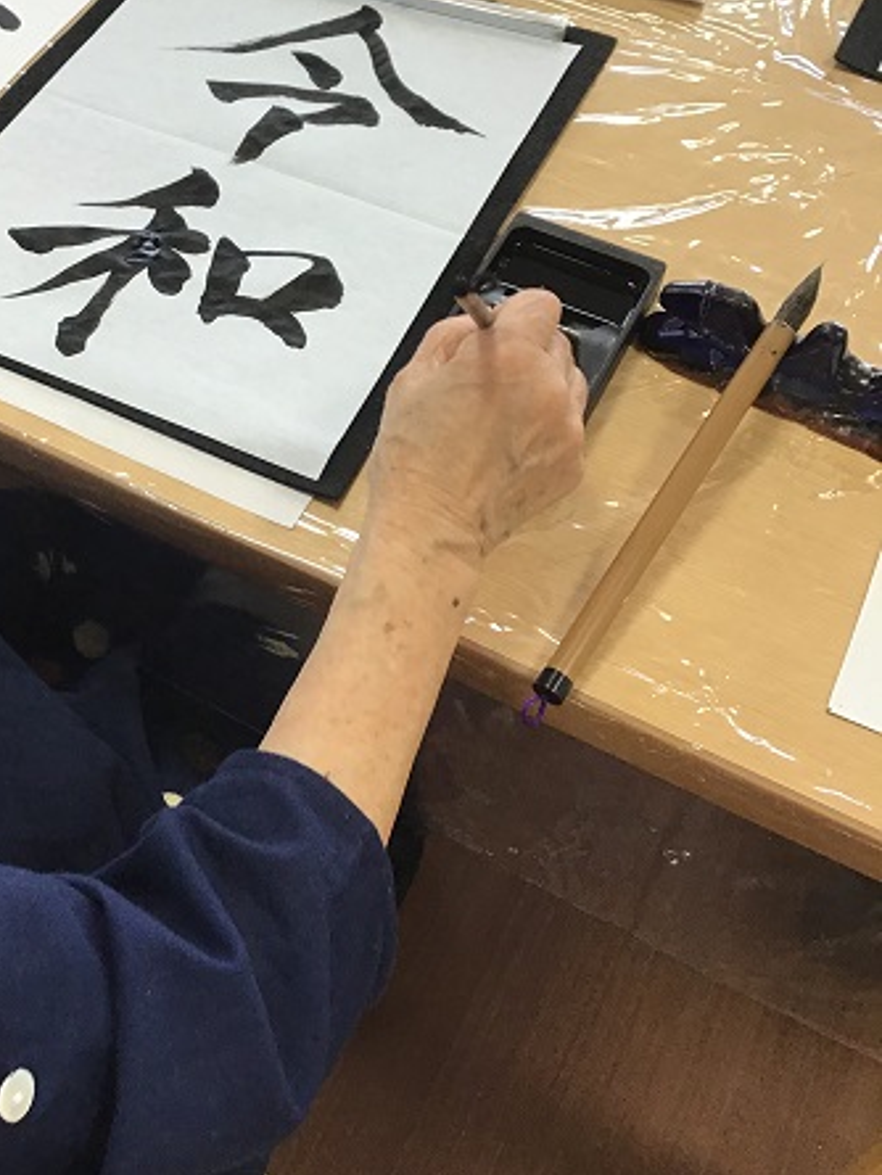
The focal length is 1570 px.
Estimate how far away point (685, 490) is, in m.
0.641
